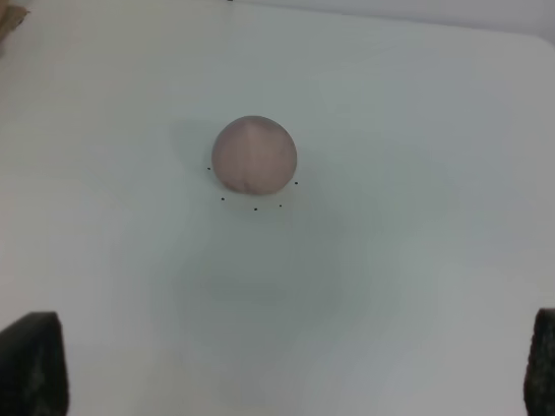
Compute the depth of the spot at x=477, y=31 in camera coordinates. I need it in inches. 27.1 in
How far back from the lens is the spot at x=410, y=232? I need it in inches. 19.5 in
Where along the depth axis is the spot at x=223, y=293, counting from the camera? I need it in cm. 44.6 cm
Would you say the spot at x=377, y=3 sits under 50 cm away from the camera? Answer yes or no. no
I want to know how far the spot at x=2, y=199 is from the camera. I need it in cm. 49.1 cm
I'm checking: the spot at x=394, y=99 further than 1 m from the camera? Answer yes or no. no
